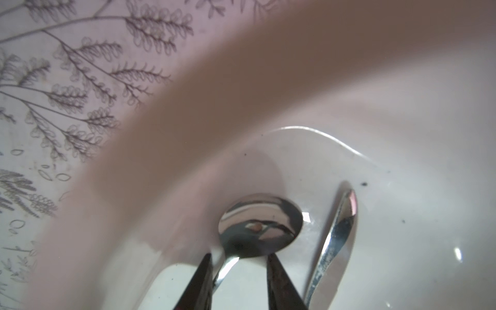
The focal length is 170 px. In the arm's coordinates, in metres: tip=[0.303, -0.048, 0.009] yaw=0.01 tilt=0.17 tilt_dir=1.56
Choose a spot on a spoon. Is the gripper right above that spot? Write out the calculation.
Spoon: pixel (260, 224)
Spot straight below the gripper: (239, 262)
Gap right in the image: about 0.010 m
Gap up in the image: about 0.026 m
Image right, in the arm's axes = (cos(yaw), sin(yaw)) = (cos(0.01), sin(0.01)) = (1.000, 0.010)
Image up, in the arm's axes = (-sin(yaw), cos(yaw)) = (-0.010, 1.000)
Move = gap right * image right + gap up * image up = 0.010 * (1.000, 0.010) + 0.026 * (-0.010, 1.000) = (0.010, 0.026) m
Target = tip + move = (0.303, -0.048) + (0.010, 0.026) = (0.313, -0.022) m
Length of the move = sqrt(0.010^2 + 0.026^2) = 0.028 m
Lined up (within 0.02 m)? 0.028 >= 0.02, so no
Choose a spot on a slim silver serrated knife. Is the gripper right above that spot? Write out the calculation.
Slim silver serrated knife: pixel (345, 216)
Spot straight below the gripper: (239, 262)
Gap right in the image: about 0.051 m
Gap up in the image: about 0.027 m
Image right, in the arm's axes = (cos(yaw), sin(yaw)) = (cos(0.01), sin(0.01)) = (1.000, 0.010)
Image up, in the arm's axes = (-sin(yaw), cos(yaw)) = (-0.010, 1.000)
Move = gap right * image right + gap up * image up = 0.051 * (1.000, 0.010) + 0.027 * (-0.010, 1.000) = (0.051, 0.028) m
Target = tip + move = (0.303, -0.048) + (0.051, 0.028) = (0.354, -0.020) m
Length of the move = sqrt(0.051^2 + 0.028^2) = 0.058 m
Lined up (within 0.02 m)? 0.058 >= 0.02, so no
